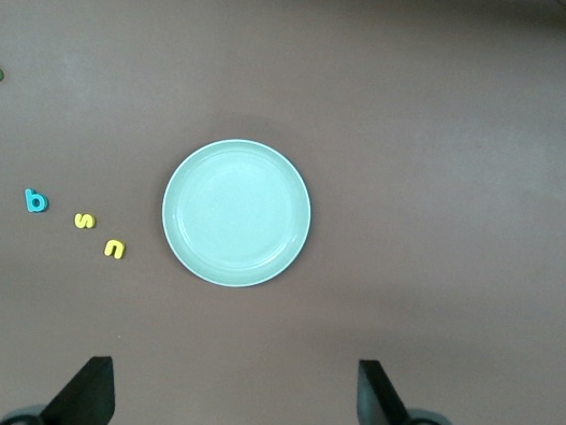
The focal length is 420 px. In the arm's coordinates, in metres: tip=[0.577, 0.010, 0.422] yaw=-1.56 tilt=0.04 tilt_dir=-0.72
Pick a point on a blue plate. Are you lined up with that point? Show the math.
Blue plate: pixel (236, 210)
Where the gripper would land: (248, 233)
Gap right in the image: about -0.017 m
Gap up in the image: about 0.032 m
Image right, in the arm's axes = (cos(yaw), sin(yaw)) = (cos(-1.56), sin(-1.56)) = (0.011, -1.000)
Image up, in the arm's axes = (-sin(yaw), cos(yaw)) = (1.000, 0.011)
Move = gap right * image right + gap up * image up = -0.017 * (0.011, -1.000) + 0.032 * (1.000, 0.011) = (0.032, 0.017) m
Target = tip + move = (0.577, 0.010) + (0.032, 0.017) = (0.609, 0.027) m
Distance to move = sqrt(0.032^2 + 0.017^2) = 0.036 m
Lined up (within 0.02 m)? 0.036 >= 0.02, so no
